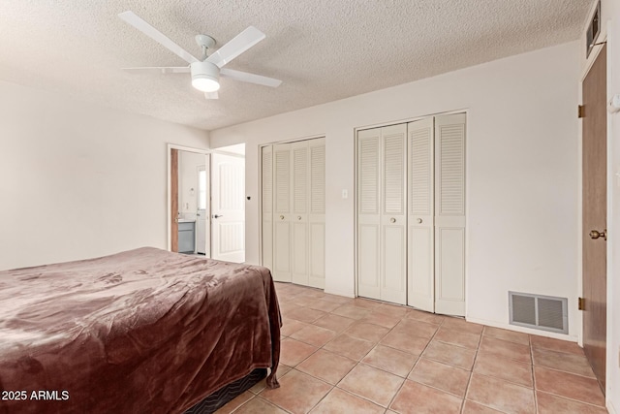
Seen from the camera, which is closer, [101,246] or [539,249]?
[539,249]

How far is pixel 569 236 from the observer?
2.34 m

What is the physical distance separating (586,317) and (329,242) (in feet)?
7.92

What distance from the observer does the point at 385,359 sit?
2.11 meters

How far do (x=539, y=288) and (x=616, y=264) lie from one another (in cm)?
113

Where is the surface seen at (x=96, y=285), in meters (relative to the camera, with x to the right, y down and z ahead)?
(-1.18, 0.43, 1.58)

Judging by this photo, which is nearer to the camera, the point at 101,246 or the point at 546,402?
the point at 546,402

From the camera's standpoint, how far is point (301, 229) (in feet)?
13.2

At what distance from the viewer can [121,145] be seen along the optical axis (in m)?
3.88

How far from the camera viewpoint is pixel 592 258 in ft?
6.45

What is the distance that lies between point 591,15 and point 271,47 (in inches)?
89.2

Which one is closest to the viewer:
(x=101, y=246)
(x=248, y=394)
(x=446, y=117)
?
(x=248, y=394)

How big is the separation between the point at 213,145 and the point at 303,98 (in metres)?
2.19

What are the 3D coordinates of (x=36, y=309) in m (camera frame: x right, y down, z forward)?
(-1.17, 0.44, 1.22)

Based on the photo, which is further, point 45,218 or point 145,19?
point 45,218

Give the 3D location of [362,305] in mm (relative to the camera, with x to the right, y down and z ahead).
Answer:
(596, 1115, 3221)

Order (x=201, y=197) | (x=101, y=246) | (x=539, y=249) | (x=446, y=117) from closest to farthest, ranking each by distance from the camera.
1. (x=539, y=249)
2. (x=446, y=117)
3. (x=101, y=246)
4. (x=201, y=197)

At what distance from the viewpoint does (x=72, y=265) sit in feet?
6.86

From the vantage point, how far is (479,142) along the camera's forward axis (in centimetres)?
269

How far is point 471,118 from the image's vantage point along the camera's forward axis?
108 inches

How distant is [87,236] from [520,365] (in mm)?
4607

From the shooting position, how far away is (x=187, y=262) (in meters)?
2.11

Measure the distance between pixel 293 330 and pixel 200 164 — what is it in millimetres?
4764
